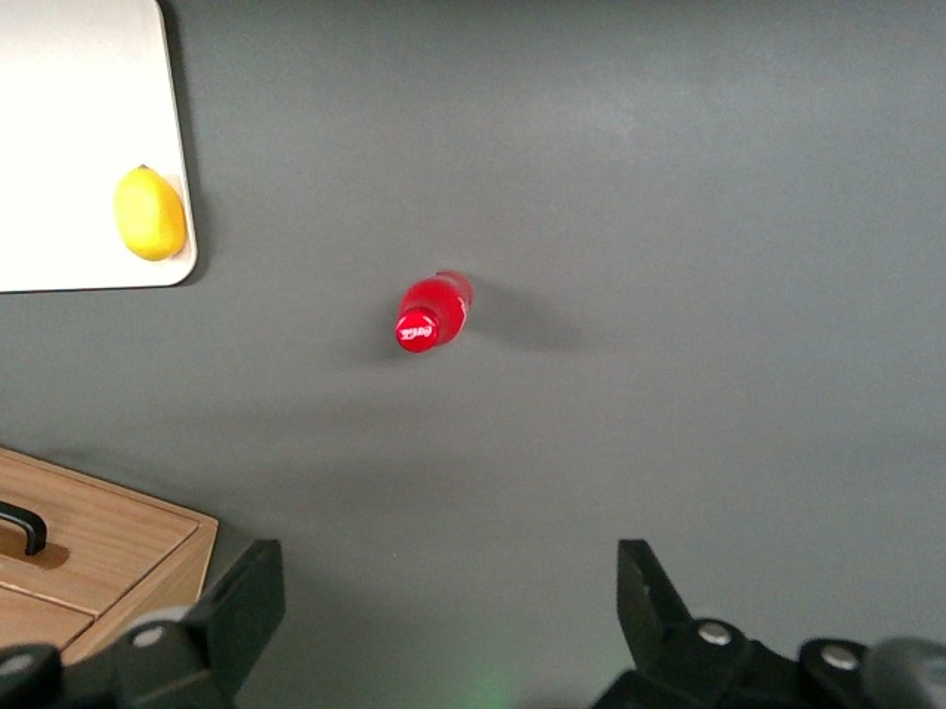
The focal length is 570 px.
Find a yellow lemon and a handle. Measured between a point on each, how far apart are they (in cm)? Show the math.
Yellow lemon: pixel (150, 210), depth ≈ 49.9 cm
Handle: pixel (27, 520), depth ≈ 47.2 cm
Difference in the image plane ≈ 28.1 cm
Depth difference = 49.9 - 47.2 = 2.7 cm
Straight-line distance = √(difference in the image plane² + depth difference²) = √(28.1² + 2.7²) = 28.2 cm
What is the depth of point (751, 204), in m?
0.528
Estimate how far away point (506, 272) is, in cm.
54.8
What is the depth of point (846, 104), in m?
0.506
